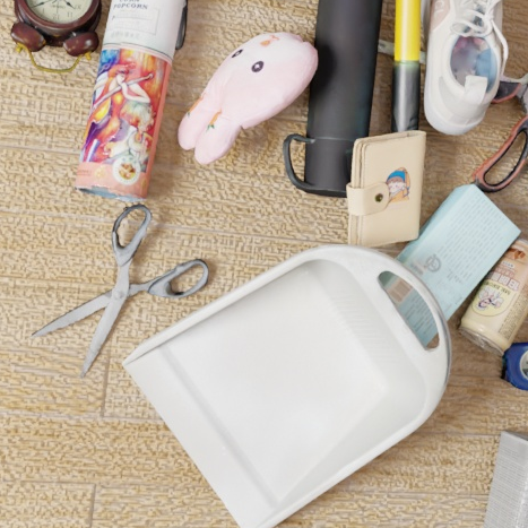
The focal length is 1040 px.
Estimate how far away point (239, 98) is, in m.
0.985
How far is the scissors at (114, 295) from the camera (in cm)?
99.5
